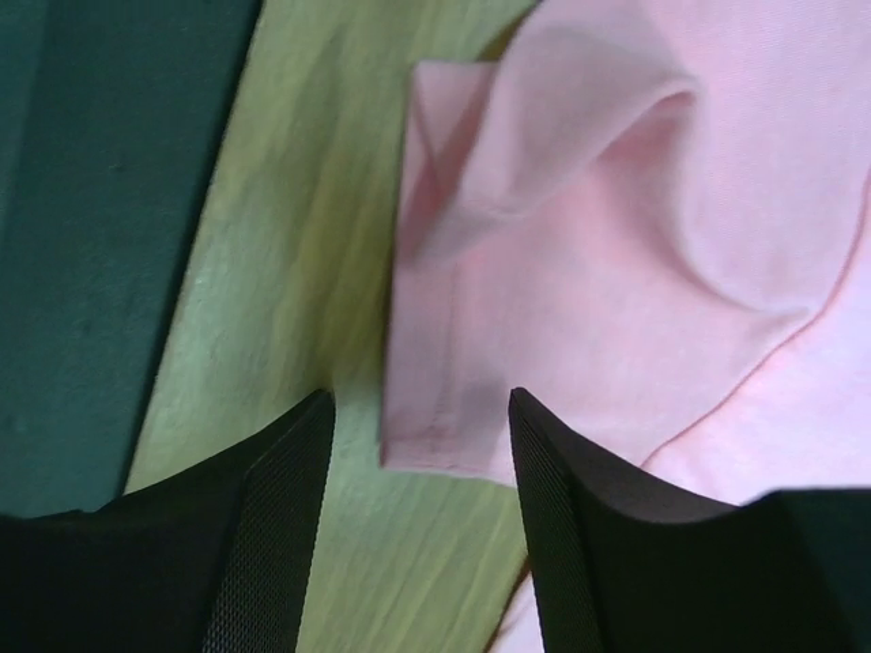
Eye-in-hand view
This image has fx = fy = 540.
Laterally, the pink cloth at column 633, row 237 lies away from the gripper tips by 0.059 metres to the right.
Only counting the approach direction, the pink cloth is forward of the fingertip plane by 0.033 metres.
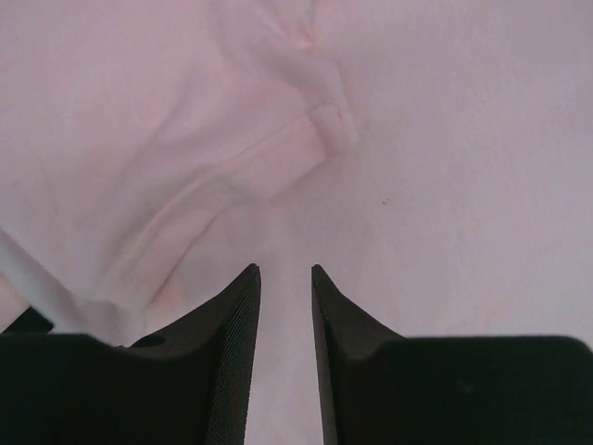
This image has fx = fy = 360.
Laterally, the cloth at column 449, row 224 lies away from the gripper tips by 0.093 metres to the right.
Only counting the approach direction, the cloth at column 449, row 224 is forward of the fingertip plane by 0.052 metres.
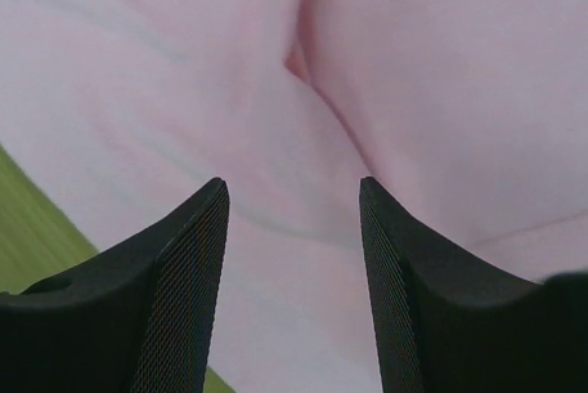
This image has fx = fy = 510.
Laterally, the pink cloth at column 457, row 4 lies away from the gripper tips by 0.070 metres to the right.
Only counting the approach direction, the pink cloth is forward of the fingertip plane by 0.100 metres.
